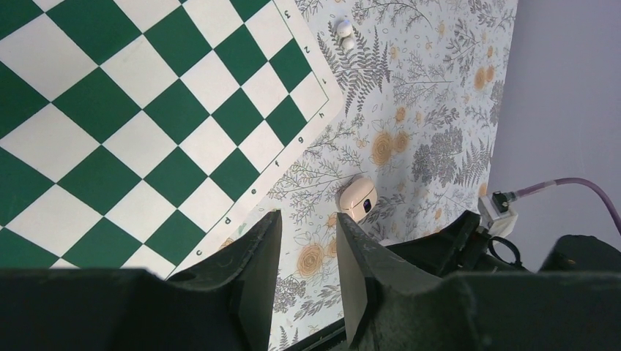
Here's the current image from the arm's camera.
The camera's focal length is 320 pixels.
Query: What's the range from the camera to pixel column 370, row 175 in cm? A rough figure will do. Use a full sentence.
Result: Pixel column 370, row 175 appears at a camera distance of 42 centimetres.
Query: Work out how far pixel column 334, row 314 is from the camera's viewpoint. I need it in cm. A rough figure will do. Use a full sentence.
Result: The distance between the lens and pixel column 334, row 314 is 43 centimetres.
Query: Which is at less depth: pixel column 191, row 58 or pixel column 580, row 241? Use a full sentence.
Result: Checking pixel column 191, row 58 against pixel column 580, row 241, the one with less depth is pixel column 191, row 58.
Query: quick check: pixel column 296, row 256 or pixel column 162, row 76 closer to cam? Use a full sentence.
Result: Comparing pixel column 296, row 256 with pixel column 162, row 76, the nearer to the camera is pixel column 162, row 76.
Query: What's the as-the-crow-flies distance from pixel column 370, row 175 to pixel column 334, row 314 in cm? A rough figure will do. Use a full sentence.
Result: The 3D distance between pixel column 370, row 175 and pixel column 334, row 314 comes to 20 centimetres.
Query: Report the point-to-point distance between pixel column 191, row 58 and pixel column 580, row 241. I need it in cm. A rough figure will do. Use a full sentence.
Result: The real-world distance between pixel column 191, row 58 and pixel column 580, row 241 is approximately 38 centimetres.
